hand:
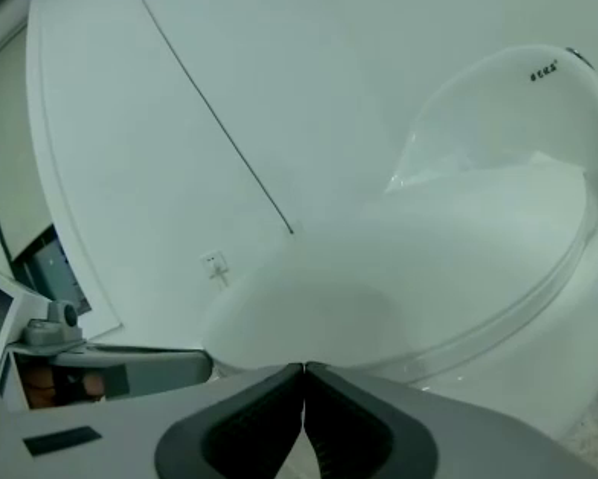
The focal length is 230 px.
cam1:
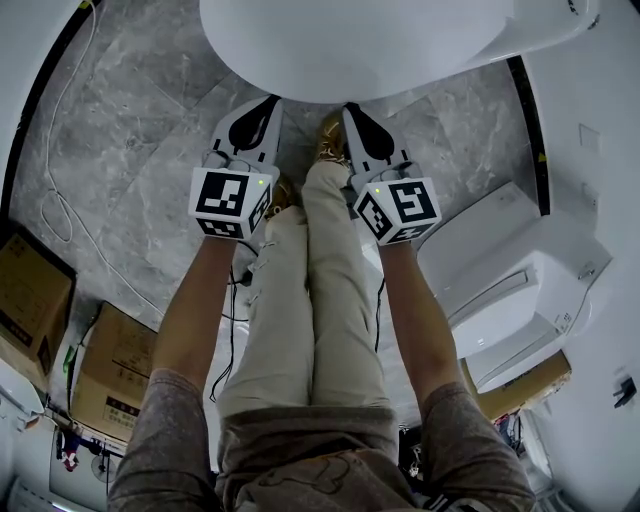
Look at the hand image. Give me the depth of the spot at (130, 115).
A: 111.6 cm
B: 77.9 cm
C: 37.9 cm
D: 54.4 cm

B

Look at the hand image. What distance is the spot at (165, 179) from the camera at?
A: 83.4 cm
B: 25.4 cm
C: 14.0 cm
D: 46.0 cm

A

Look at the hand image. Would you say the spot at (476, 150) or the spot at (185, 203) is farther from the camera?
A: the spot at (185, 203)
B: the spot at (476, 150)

A

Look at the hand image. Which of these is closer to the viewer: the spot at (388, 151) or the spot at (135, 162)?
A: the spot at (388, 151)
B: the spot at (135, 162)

B

